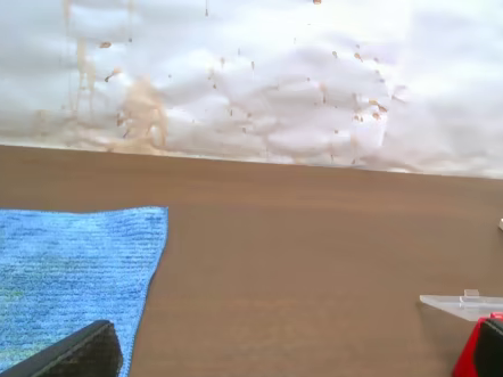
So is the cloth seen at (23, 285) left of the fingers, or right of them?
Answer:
left
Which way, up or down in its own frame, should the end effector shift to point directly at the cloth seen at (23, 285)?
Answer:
down
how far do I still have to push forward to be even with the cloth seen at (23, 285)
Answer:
16.4 cm
